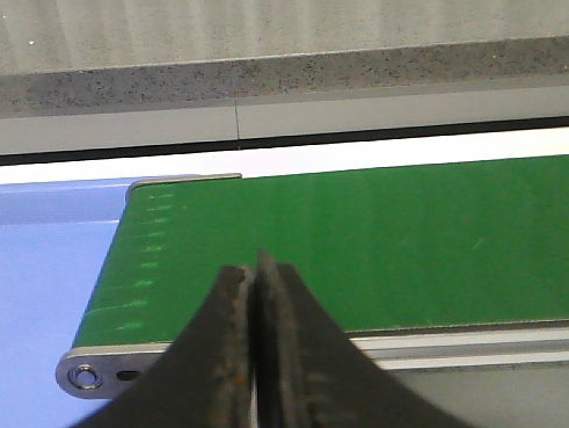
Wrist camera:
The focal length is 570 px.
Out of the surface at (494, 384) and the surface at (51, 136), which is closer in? The surface at (494, 384).
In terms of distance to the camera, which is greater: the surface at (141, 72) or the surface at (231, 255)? The surface at (141, 72).
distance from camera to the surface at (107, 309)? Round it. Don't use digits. Eleven inches.
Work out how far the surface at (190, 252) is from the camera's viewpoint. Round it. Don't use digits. Thirteen inches.
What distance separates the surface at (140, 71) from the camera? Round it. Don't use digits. Twenty-one inches.
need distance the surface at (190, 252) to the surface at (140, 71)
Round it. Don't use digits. Eleven inches.
